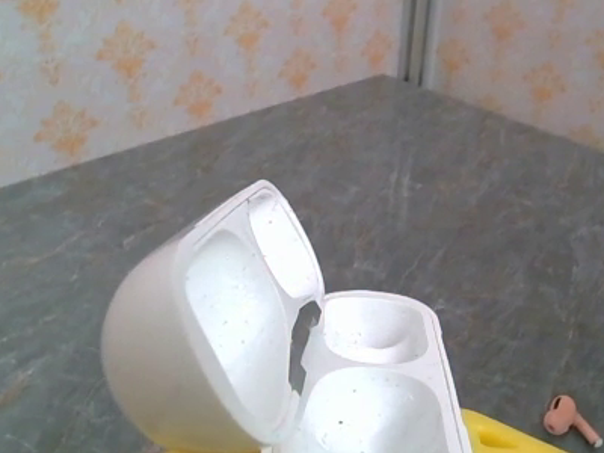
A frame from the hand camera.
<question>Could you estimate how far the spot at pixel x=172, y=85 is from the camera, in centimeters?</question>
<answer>63.1 cm</answer>
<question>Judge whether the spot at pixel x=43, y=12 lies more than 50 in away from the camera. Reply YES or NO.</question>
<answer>NO</answer>
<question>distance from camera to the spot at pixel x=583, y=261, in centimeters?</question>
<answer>45.7 cm</answer>
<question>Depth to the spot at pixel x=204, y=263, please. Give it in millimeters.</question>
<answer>62 mm</answer>
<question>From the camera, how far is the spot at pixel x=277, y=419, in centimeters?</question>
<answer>6.0 cm</answer>
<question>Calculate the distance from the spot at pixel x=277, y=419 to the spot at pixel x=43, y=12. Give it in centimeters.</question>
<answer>54.7 cm</answer>
